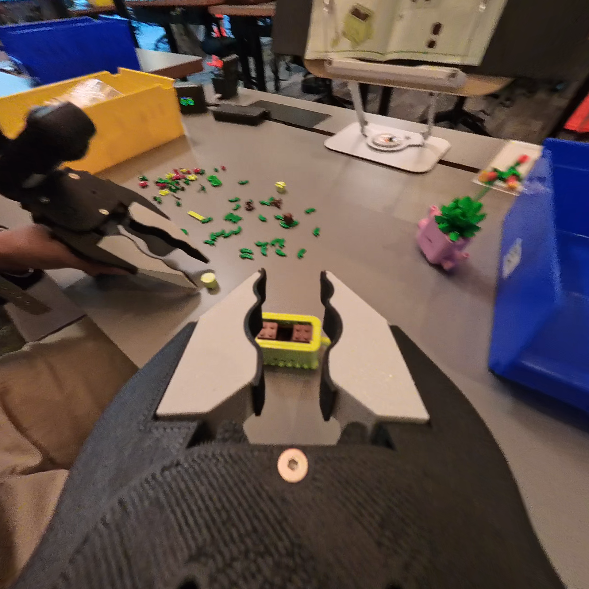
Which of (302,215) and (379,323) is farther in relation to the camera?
(302,215)

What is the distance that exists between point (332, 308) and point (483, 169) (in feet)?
1.77

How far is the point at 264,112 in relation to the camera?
2.072ft

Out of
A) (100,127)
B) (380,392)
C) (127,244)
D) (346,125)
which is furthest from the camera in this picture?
(346,125)

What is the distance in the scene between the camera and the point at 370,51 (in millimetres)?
378

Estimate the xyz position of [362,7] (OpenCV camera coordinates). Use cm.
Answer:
(10.0, -42.3, 36.4)

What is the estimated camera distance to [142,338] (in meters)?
0.27

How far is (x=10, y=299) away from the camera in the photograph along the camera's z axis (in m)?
0.30

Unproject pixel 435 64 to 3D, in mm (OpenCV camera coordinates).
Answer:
(202, -329, 354)

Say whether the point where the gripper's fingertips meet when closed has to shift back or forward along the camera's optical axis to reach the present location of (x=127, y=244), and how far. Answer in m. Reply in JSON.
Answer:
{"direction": "forward", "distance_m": 0.104}

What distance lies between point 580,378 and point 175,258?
41.8cm

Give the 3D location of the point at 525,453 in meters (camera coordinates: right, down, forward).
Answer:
(0.182, 0.125, 0.194)

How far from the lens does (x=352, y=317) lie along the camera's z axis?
3.80 inches

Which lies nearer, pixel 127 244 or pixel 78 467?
pixel 78 467

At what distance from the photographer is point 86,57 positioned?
0.67 metres

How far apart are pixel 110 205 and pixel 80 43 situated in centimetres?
77.7

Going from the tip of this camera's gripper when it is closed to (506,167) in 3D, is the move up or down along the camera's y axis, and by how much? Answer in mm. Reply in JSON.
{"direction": "up", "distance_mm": 222}

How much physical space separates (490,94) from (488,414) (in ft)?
11.70

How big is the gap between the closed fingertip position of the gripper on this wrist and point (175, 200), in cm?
37.8

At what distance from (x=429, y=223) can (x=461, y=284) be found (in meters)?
0.08

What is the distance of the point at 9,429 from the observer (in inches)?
10.52

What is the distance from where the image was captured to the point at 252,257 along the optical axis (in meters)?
0.34

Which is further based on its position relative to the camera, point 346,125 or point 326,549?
point 346,125

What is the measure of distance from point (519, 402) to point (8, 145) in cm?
45.7

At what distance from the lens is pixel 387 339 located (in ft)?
0.28

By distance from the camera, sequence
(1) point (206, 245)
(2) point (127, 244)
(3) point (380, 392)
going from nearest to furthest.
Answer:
1. (3) point (380, 392)
2. (2) point (127, 244)
3. (1) point (206, 245)

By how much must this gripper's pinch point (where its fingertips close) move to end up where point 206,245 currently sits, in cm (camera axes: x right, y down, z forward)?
(-12.7, -5.7, 20.5)
